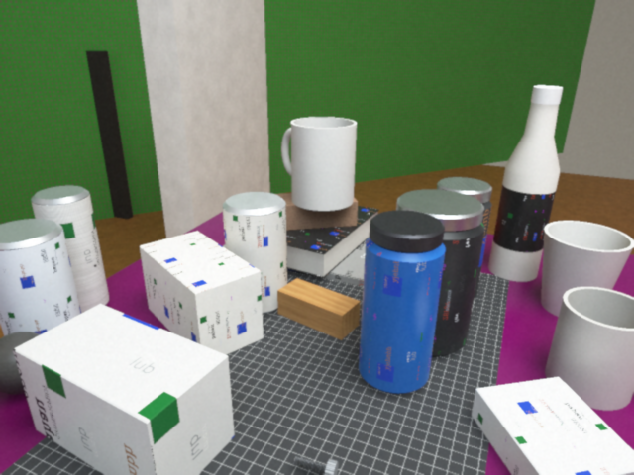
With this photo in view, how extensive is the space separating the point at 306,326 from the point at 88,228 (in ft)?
0.810

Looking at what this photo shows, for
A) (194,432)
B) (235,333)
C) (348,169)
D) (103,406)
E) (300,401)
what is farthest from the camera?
(348,169)

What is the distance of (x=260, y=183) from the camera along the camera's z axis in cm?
177.5

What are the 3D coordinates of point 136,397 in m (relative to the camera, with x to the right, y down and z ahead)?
(-0.111, 0.099, 0.292)

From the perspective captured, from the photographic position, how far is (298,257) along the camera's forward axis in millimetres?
588

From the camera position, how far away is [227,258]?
46.9cm

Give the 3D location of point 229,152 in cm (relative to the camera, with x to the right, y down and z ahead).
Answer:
(-28.6, -27.6, 154.4)

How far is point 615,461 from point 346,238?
1.238ft

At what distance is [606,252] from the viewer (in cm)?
46.6

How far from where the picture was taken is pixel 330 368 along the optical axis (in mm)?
436

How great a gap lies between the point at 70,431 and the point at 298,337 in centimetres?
21.6

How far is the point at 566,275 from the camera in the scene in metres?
0.495

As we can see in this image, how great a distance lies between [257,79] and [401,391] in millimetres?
1437

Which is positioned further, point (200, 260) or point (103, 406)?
point (200, 260)

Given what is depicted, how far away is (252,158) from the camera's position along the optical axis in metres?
1.690

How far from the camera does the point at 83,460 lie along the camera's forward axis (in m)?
0.338

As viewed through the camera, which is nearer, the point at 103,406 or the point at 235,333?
the point at 103,406

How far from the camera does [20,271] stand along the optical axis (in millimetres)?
399

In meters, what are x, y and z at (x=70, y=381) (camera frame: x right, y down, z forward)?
(-0.159, 0.093, 0.305)

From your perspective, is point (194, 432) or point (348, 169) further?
point (348, 169)

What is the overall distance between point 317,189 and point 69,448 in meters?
0.371

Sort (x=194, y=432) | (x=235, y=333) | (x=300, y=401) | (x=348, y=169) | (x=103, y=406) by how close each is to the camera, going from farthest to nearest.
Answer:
(x=348, y=169) → (x=235, y=333) → (x=300, y=401) → (x=194, y=432) → (x=103, y=406)

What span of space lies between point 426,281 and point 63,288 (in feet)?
1.055
